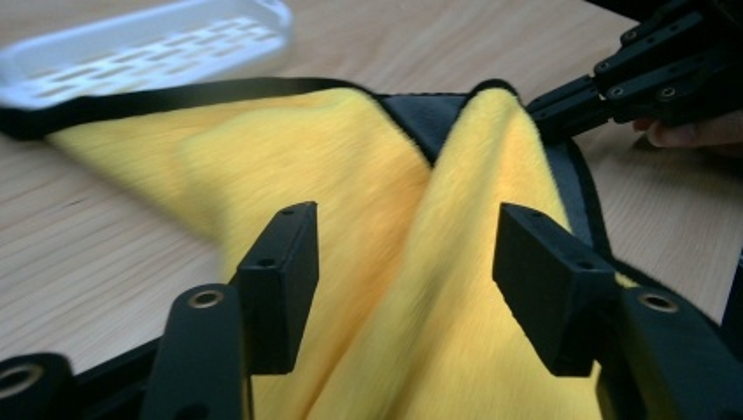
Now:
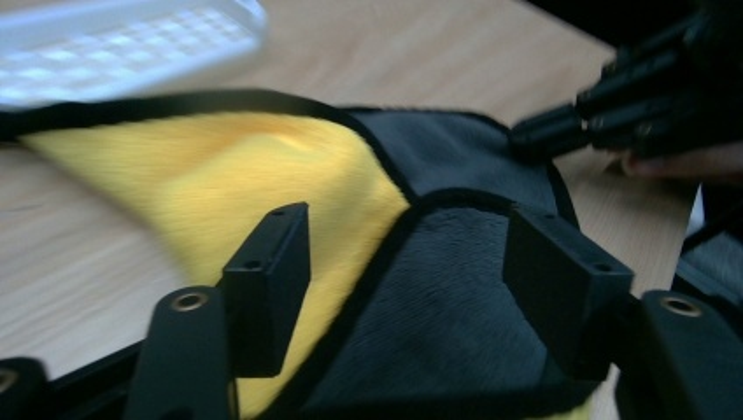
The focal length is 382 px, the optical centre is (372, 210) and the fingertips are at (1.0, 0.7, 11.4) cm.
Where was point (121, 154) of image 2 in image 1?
[142, 142]
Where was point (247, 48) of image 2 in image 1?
[274, 47]
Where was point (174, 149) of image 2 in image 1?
[192, 136]
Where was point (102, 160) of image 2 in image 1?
[125, 149]
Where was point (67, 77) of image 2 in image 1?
[109, 83]
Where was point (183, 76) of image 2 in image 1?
[211, 75]
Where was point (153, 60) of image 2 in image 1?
[185, 63]
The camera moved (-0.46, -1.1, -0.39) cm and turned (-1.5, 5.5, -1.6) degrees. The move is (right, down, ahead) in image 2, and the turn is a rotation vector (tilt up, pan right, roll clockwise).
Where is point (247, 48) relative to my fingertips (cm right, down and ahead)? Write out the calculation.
In image 1: (274, 47)
Lens distortion: small
Without the rotation = (274, 47) rotated by (1.5, -5.5, 1.6) degrees = (237, 27)
Parallax in y = 27 - 48 = -21 px
Pixels from centre = 27 - 210 = -183 px
Depth = (focal length · move down - pixels from centre · move ahead) / parallax = (382 · (-1.1) - (-183) · (-0.39)) / (-21) = (-420.2 - 71.37) / (-21) = -491.57 / (-21) = 23.4 cm
Right of the camera ≈ -7.7 cm
Down from the camera ≈ -10.1 cm
From the fingertips = (right, down, depth) - fingertips = (-7.7, -10.1, 23.4) - (1.0, 0.7, 11.4) = (-8.7, -10.8, 12.0) cm
Between the fingers? no
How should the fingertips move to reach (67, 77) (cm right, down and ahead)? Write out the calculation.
In image 1: (109, 83)
Lens distortion: small
Without the rotation = (109, 83) rotated by (1.5, -5.5, 1.6) degrees = (52, 53)
Parallax in y = 53 - 77 = -24 px
Pixels from centre = 53 - 210 = -157 px
Depth = (focal length · move down - pixels from centre · move ahead) / parallax = (382 · (-1.1) - (-157) · (-0.39)) / (-24) = (-420.2 - 61.23) / (-24) = -481.43 / (-24) = 20.1 cm
Right of the camera = (x - centre x) · depth / focal length = (67 - 372) · 20.1 / 382 = -16.0 cm
Down from the camera = (y - centre y) · depth / focal length = (77 - 210) · 20.1 / 382 = -7.0 cm
From the fingertips = (right, down, depth) - fingertips = (-16.0, -7.0, 20.1) - (1.0, 0.7, 11.4) = (-17.0, -7.7, 8.7) cm
Between the fingers? no
